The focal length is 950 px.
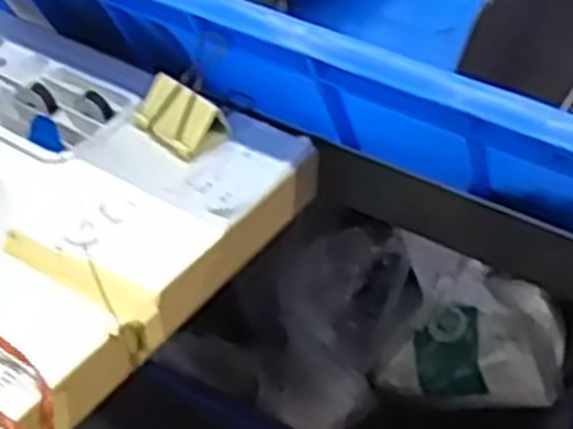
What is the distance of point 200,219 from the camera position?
501mm

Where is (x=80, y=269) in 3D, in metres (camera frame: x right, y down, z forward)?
(-0.103, 0.027, 0.471)

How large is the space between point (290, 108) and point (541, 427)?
0.40 metres

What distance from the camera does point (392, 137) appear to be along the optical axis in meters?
0.57

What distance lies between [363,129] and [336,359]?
0.29 m

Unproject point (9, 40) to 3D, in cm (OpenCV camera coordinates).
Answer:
(-18.7, -11.8, 63.0)

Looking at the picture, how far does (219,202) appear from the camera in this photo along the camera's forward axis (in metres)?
0.51

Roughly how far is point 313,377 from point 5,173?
14.28 inches

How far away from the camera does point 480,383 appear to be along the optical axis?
2.670 ft

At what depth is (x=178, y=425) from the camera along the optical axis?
119.4 centimetres

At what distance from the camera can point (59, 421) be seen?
16.85 inches

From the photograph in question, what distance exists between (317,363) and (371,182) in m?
0.16

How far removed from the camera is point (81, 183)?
0.51 meters

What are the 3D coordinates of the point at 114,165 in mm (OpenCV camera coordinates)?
(-98, -28, 535)

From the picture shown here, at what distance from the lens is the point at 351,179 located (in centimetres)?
76.4

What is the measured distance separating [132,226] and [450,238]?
1.140 feet

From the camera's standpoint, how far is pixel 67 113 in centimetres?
57.2

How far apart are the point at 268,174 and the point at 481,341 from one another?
13.38 inches
